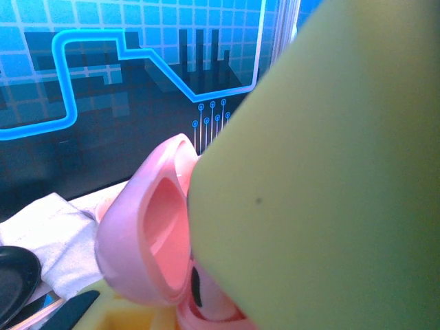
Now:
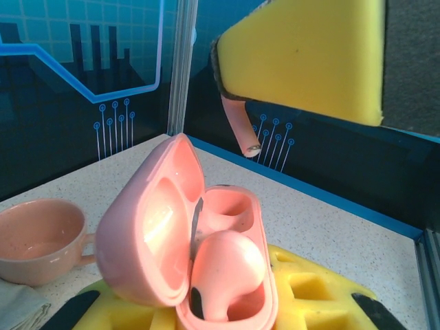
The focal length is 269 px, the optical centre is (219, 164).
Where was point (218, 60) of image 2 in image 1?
moved
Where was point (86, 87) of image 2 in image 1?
[189, 87]
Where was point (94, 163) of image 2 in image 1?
hidden
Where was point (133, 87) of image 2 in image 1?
[230, 88]
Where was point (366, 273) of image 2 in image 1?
out of view
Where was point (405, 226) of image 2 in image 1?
out of view
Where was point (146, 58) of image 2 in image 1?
[244, 59]
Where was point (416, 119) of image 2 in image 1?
moved
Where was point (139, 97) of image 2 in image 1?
[235, 97]
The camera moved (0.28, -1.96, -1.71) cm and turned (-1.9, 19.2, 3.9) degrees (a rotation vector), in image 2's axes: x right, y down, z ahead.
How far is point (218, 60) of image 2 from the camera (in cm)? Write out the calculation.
Match in image 1: it moved, so can't triangulate
Estimated depth: about 6.9 cm
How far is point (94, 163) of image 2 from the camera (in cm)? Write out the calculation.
Match in image 1: hidden, so can't triangulate
Estimated depth: about 62.8 cm
